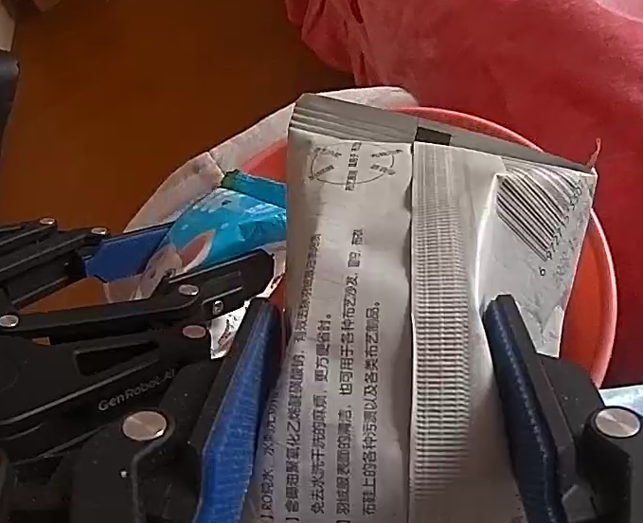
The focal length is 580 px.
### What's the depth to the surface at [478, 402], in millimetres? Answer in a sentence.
Relative to the camera, the surface at [478, 402] sits at a depth of 104 mm.

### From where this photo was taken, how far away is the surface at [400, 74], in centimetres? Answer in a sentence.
The surface at [400, 74] has a depth from the camera of 52.4 cm.

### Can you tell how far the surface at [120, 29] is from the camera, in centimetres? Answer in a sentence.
The camera is separated from the surface at [120, 29] by 141.6 cm.

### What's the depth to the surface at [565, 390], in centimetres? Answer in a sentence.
The camera is separated from the surface at [565, 390] by 8.8 cm.

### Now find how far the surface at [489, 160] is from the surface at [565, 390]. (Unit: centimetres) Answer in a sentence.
A straight line from the surface at [565, 390] to the surface at [489, 160] would be 6.9 cm long.

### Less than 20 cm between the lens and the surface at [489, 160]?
yes

